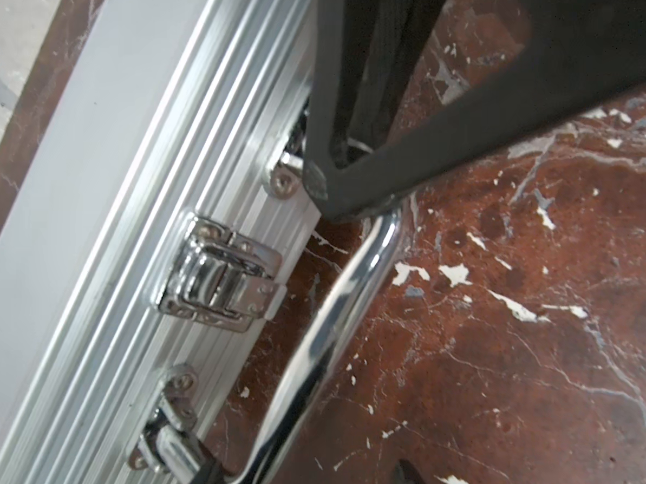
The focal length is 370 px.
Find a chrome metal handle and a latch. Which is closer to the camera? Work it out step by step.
Chrome metal handle: at (343, 311), depth: about 8.7 cm
Latch: at (223, 290), depth: about 11.6 cm
Depths: 8.7 < 11.6
Closer to the camera: chrome metal handle
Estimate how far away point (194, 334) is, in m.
0.126
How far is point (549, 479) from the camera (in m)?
0.139
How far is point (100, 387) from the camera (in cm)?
11.8
